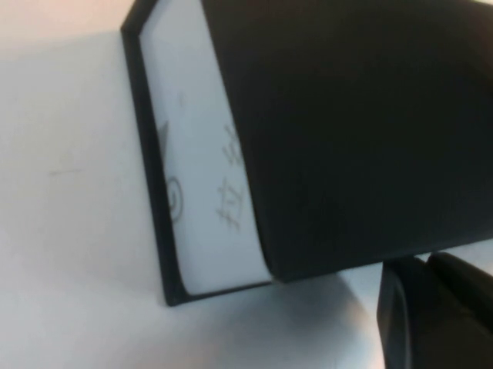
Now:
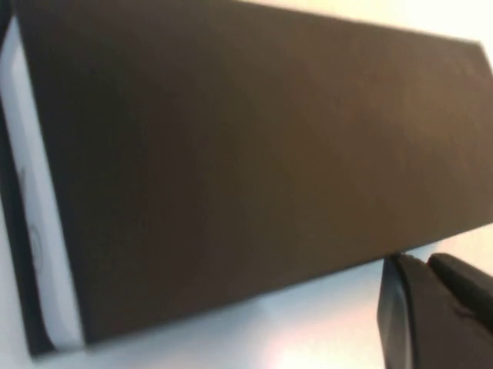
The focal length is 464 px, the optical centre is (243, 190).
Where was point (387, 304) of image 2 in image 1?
on the gripper
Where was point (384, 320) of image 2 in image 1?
on the gripper
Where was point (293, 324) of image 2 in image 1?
hidden
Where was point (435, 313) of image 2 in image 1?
on the gripper
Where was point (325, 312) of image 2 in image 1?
hidden
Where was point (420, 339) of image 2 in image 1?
on the gripper
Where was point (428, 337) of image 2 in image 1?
on the gripper
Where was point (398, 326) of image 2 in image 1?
on the gripper
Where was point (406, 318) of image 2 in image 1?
on the gripper
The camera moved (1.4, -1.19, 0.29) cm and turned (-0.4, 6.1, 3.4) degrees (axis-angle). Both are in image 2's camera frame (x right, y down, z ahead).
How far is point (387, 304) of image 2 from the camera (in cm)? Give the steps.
Same point in image 1: it moves with the camera, so can't triangulate
Depth by eye ≈ 10.9 cm
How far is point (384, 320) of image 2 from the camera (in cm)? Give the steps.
Same point in image 1: it moves with the camera, so can't triangulate
Depth by eye ≈ 11.3 cm
